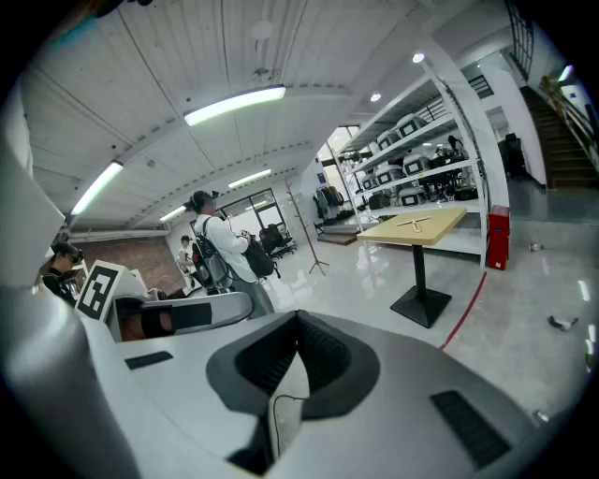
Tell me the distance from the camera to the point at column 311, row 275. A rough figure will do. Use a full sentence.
The image puts the point at column 311, row 275 at a depth of 8 ft.
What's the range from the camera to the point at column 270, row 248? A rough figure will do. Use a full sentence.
The point at column 270, row 248 has a depth from the camera of 15 ft.
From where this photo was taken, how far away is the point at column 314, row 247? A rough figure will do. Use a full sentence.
From where the picture was taken, the point at column 314, row 247 is about 14 ft away.
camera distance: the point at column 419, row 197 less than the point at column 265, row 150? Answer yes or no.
Yes.
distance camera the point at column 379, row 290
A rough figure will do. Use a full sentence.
The image puts the point at column 379, row 290 at a depth of 5 ft.
